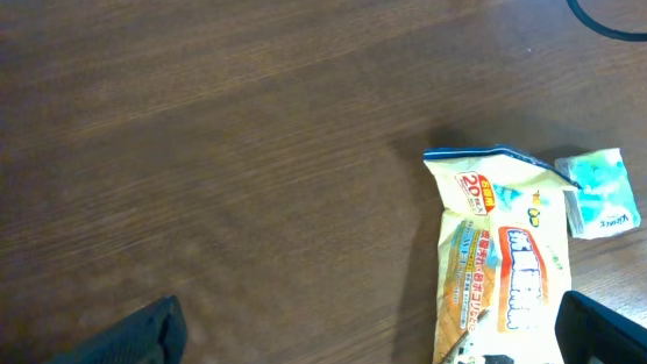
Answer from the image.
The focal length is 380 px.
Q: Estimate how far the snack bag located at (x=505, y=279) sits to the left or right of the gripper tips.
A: Right by 0.103 m.
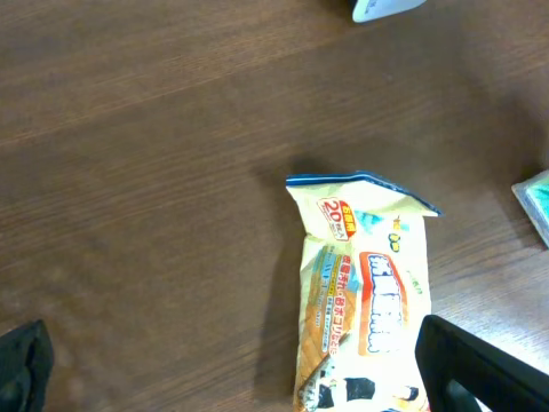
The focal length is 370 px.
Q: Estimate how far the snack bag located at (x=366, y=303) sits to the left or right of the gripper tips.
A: Right by 0.103 m.
